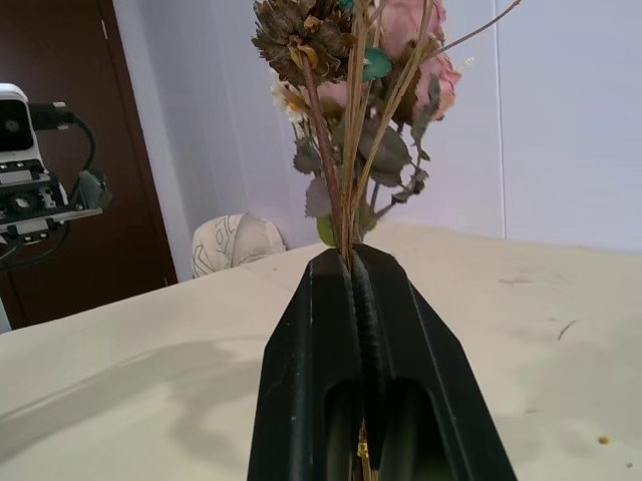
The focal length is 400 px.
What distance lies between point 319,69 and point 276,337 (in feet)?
0.255

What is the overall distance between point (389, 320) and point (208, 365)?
16.35 inches

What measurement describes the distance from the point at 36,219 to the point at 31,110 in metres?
0.078

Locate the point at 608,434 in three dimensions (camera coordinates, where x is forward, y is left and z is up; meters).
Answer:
(0.265, -0.198, -0.132)

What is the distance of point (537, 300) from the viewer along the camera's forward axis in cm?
48.2

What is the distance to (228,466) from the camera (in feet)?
0.942

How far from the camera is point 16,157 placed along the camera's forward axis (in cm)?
27.5

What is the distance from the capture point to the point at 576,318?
42.3 cm

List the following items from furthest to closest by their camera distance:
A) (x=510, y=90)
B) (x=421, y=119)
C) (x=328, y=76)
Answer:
(x=510, y=90) > (x=421, y=119) > (x=328, y=76)

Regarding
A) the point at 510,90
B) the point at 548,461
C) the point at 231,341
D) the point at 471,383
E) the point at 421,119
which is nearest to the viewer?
the point at 471,383

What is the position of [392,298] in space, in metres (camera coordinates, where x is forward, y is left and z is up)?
(0.071, -0.014, -0.010)

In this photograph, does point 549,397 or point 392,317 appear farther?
point 549,397

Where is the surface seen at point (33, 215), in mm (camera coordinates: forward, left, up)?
(277, 199, 17)

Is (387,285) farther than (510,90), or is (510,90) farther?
(510,90)

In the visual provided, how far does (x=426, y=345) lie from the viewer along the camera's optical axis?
0.064 metres

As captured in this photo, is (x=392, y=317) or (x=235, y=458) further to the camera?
(x=235, y=458)

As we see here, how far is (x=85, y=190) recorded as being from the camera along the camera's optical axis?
0.274 meters

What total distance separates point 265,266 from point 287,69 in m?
0.674

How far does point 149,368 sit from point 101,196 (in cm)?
26.2

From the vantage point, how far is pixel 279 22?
10.6 centimetres

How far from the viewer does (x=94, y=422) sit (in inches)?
14.43

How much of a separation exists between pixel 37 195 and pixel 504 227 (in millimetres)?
712

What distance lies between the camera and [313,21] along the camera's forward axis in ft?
0.344
